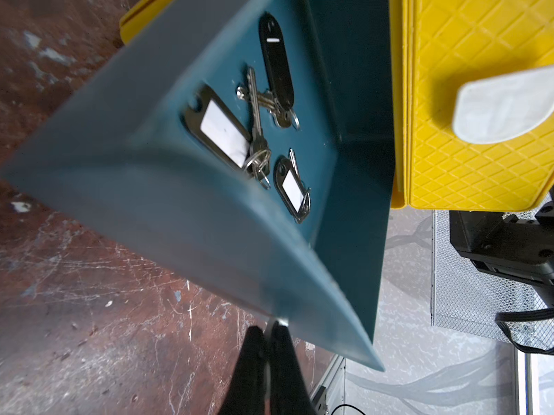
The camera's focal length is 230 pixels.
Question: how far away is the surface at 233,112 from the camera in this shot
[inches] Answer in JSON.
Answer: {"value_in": 4.4}

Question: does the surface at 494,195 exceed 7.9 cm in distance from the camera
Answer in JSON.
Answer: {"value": true}

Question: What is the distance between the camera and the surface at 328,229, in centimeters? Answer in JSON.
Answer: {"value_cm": 21.1}

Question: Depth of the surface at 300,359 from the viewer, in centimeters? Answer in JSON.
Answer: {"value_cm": 39.8}

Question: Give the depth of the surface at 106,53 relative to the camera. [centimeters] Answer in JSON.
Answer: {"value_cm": 13.2}

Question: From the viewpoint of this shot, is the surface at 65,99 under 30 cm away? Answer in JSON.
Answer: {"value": true}

